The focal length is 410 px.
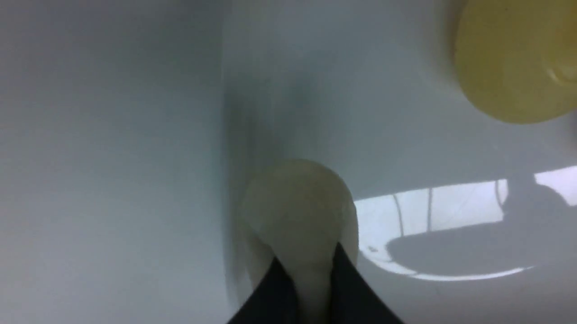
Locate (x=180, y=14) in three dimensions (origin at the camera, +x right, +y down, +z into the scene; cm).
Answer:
(-3.5, -4.9, 13.1)

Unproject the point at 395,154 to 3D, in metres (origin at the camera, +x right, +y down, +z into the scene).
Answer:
(0.042, -0.005, 0.165)

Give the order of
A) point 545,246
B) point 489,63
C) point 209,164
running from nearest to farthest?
1. point 489,63
2. point 209,164
3. point 545,246

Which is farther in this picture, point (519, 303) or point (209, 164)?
point (519, 303)

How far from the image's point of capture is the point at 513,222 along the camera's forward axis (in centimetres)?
19.2

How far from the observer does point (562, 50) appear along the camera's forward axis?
118 millimetres

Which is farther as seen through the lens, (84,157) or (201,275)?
(201,275)

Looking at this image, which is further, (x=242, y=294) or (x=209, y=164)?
(x=242, y=294)

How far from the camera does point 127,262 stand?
0.156 metres

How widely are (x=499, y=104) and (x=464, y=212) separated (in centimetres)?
6.7

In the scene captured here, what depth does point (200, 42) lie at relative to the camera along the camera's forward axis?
13.5 cm

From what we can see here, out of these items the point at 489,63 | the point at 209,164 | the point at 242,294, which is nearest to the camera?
the point at 489,63

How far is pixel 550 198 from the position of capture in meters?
0.192

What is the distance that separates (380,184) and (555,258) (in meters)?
0.112

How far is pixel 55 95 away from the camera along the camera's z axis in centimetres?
13.1

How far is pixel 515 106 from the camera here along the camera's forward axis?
13.0cm

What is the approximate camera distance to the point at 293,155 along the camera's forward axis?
15.6 cm

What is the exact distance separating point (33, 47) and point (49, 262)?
0.076 m

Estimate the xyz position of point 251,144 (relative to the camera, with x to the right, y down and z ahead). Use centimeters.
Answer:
(-1.5, -0.8, 15.1)

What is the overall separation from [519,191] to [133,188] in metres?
0.165

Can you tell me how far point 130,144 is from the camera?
0.464 feet

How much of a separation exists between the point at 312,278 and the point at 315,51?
82mm

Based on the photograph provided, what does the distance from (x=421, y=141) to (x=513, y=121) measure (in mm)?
36
